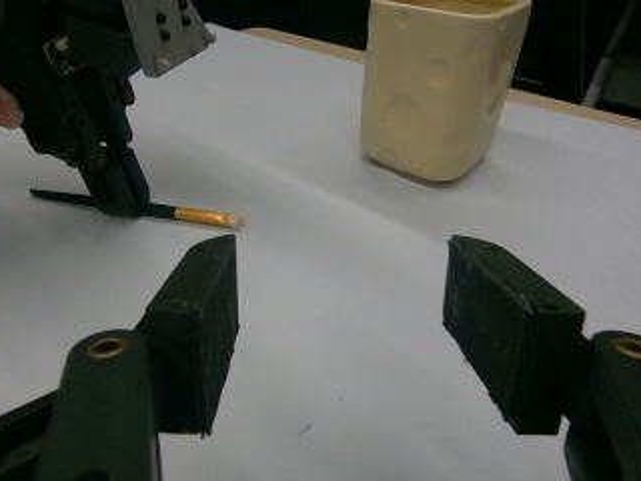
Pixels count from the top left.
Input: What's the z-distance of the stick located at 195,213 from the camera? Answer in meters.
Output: It's about 0.262 meters away.
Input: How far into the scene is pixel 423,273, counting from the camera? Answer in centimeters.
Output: 23.8 centimeters.
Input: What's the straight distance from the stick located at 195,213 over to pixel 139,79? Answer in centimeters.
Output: Roughly 27.7 centimeters in a straight line.
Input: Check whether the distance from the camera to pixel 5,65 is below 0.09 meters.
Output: Nope
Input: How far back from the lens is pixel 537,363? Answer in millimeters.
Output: Somewhere near 73 millimeters.
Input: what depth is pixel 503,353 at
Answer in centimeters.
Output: 7.9 centimeters or so.
